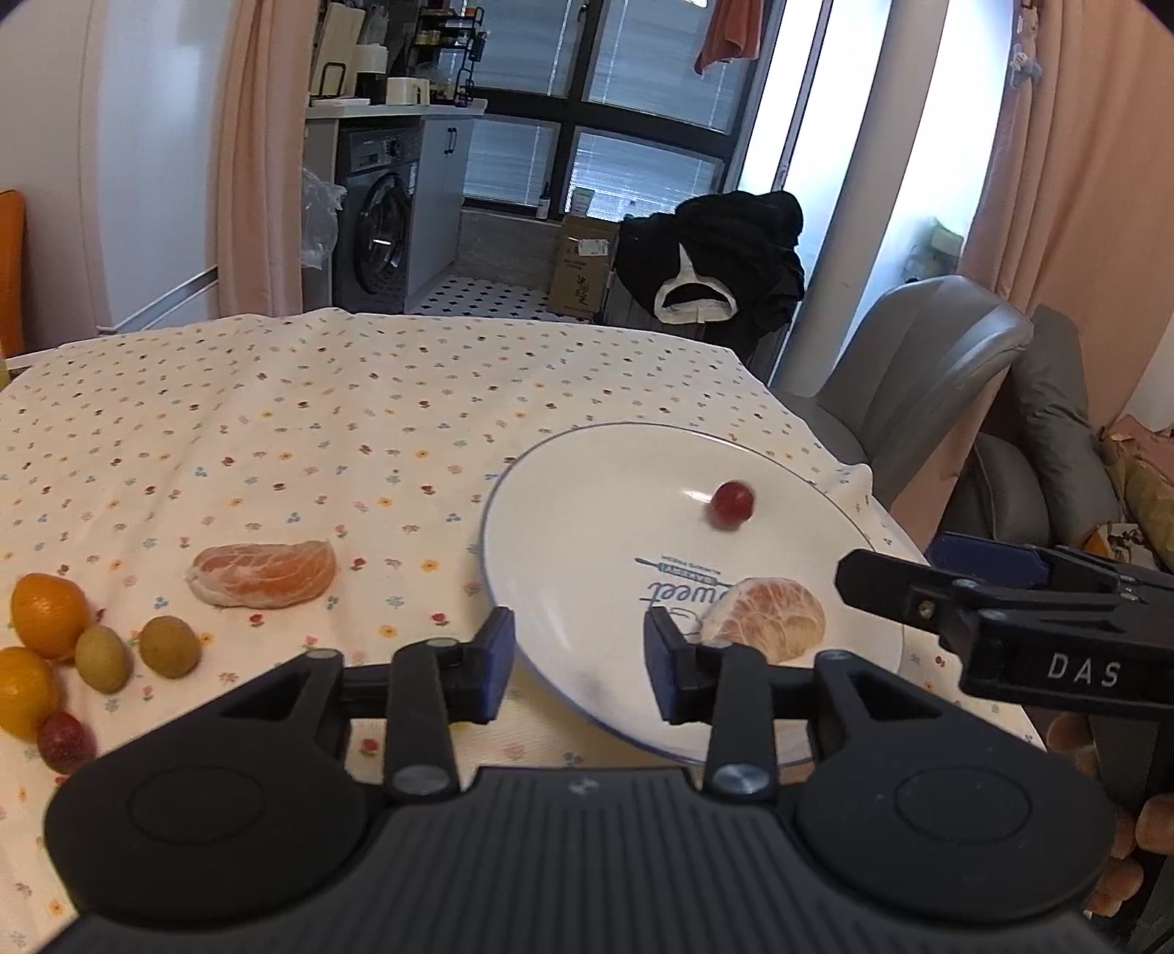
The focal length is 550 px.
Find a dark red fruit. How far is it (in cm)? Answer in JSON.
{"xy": [731, 505], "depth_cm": 29.5}
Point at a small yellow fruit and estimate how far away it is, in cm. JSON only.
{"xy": [169, 647], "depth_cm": 16.5}
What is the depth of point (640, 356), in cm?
49.0
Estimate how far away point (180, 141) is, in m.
0.632
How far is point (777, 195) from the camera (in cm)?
111.9
